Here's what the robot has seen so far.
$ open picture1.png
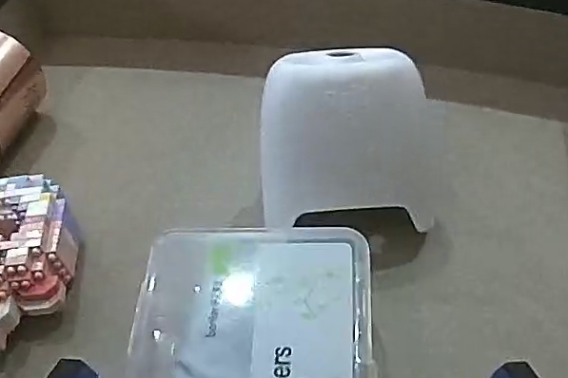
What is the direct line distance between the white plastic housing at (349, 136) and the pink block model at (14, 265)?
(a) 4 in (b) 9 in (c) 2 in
(a)
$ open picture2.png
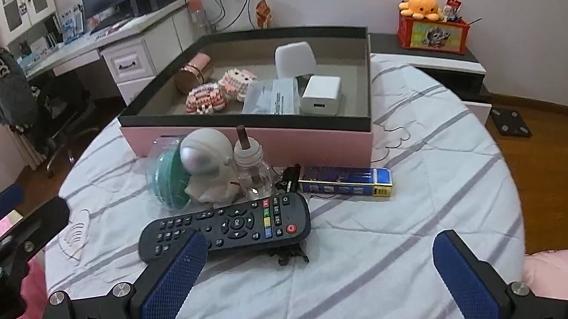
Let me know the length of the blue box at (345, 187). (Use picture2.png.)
3 in
